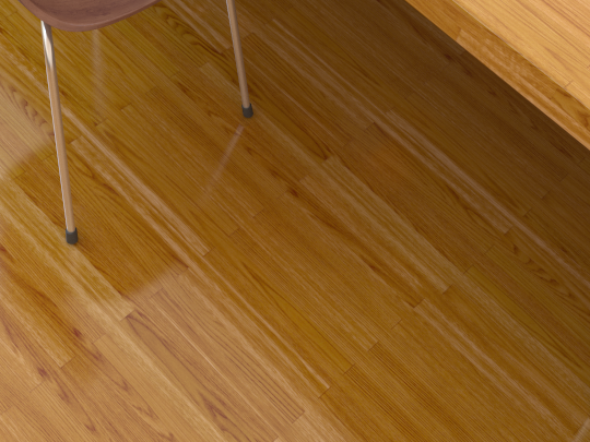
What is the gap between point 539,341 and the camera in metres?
1.48

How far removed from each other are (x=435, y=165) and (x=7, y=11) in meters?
0.78

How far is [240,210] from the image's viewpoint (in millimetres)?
1519

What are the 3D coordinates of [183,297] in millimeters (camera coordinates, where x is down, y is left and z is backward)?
(111, 164, -1434)

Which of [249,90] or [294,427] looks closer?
[294,427]

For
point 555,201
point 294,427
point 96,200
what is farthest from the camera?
point 555,201

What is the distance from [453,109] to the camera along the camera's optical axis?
1.67 metres

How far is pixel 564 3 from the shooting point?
3.26ft

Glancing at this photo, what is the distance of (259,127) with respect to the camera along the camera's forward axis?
1.60 meters

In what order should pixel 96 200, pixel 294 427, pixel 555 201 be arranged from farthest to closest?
pixel 555 201
pixel 96 200
pixel 294 427

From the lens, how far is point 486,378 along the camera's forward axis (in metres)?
1.43

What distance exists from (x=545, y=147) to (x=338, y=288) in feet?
1.54

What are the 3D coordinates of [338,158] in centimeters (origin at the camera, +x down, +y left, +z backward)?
(-10, -7, -159)

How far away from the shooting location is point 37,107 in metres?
1.56

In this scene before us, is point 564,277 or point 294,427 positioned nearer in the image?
point 294,427

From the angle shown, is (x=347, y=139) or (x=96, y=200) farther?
(x=347, y=139)

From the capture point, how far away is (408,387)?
1.41 m

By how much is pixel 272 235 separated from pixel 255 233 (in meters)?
0.03

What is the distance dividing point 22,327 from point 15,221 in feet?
0.57

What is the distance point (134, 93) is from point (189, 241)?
292 mm

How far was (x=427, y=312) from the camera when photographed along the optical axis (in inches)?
58.1

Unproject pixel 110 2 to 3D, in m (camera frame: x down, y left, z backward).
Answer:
(-0.27, 0.23, -1.20)

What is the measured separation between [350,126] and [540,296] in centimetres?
42
